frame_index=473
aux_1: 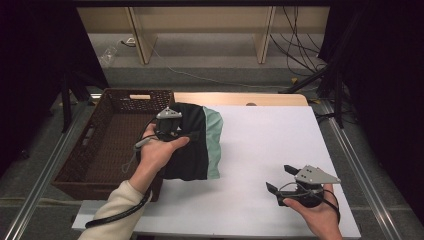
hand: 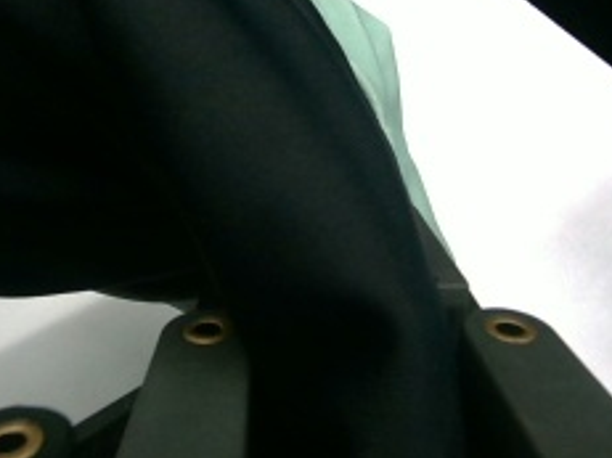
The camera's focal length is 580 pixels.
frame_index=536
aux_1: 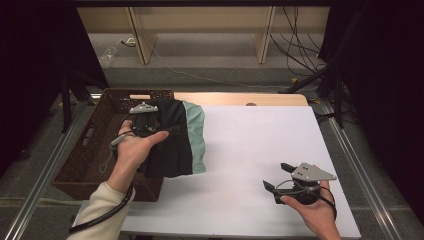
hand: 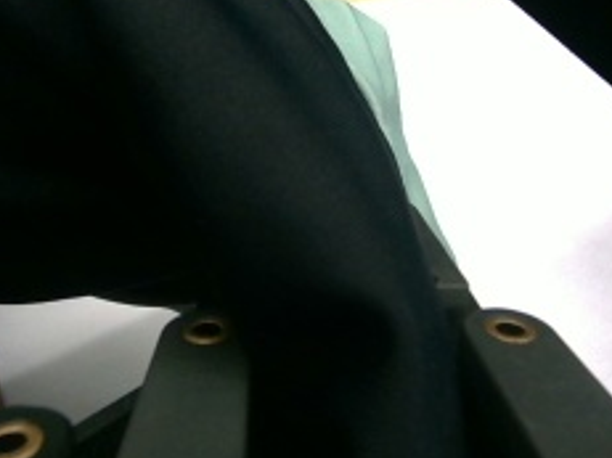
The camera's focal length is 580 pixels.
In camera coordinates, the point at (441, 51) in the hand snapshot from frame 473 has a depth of 45.5 centimeters.
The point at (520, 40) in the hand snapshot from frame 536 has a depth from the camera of 56.4 centimeters.
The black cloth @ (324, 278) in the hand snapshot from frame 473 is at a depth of 6.8 centimeters.
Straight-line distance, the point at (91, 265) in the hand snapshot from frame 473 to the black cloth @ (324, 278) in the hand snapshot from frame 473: 4.8 centimeters.
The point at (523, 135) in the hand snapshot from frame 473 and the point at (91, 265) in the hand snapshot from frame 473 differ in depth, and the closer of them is the point at (91, 265) in the hand snapshot from frame 473.
